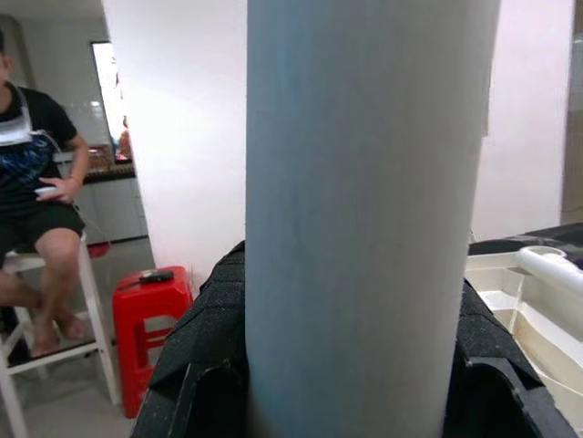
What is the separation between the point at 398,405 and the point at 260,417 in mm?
22

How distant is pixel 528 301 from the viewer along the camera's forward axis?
1.314 feet

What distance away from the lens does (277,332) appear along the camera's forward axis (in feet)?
0.183

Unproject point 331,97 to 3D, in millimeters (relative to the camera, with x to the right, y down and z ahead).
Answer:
(6, -17, 53)

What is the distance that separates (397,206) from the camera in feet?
0.184

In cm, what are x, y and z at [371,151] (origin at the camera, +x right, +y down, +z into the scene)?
(1.2, -0.9, 5.4)

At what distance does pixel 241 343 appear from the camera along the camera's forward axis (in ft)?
0.196

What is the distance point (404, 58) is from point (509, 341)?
0.051 meters

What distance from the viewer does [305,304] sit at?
2.16 inches

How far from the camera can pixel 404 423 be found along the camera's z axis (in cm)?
5.8

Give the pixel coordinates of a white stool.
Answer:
[54,359]

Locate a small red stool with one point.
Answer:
(130, 320)

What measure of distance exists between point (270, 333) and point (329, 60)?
4.1 centimetres

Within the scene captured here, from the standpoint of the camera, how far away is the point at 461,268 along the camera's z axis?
0.204 ft

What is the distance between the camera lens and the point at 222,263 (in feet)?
0.256

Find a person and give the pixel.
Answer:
[37, 192]
